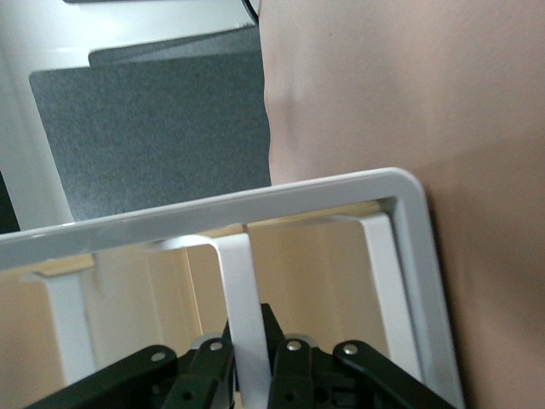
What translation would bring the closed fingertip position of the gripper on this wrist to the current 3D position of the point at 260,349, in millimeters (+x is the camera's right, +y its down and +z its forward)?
(5, -8, -37)

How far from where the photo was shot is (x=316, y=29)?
10.13 inches

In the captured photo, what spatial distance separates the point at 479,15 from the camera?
0.356ft

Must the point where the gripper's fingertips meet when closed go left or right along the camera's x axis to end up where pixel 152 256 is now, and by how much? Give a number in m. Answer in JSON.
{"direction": "left", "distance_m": 0.048}

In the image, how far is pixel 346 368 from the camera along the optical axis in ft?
0.342

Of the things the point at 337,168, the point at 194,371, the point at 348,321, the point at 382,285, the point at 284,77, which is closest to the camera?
the point at 194,371

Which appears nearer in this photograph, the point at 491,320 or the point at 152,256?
the point at 491,320

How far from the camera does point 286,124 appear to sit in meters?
0.403

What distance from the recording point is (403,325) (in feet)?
0.486

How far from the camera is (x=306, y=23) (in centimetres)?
27.5

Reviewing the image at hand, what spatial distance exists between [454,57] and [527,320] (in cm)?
9.7

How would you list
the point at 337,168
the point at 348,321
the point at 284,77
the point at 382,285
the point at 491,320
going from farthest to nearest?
the point at 284,77
the point at 337,168
the point at 348,321
the point at 382,285
the point at 491,320

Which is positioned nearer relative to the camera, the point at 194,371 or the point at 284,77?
the point at 194,371

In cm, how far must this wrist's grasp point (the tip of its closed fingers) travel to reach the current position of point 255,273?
4.7

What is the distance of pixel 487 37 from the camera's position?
4.21 inches

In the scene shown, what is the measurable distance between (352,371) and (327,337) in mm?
82

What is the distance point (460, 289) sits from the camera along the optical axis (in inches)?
5.54

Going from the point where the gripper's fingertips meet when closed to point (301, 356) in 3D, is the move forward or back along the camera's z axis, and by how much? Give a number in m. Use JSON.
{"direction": "back", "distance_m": 0.051}

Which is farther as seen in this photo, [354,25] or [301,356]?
[354,25]

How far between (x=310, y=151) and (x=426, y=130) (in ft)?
0.600

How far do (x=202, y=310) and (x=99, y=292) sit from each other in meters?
0.058

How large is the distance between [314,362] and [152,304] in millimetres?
89

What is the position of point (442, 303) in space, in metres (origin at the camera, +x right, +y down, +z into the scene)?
(0.075, 0.043, 0.146)

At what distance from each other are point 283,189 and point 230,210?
2.3cm

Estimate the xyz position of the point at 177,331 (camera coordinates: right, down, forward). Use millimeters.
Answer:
(-52, 65, 174)

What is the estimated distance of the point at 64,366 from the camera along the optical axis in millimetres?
129

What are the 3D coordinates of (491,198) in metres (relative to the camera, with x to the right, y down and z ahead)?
(0.077, -0.004, 0.116)
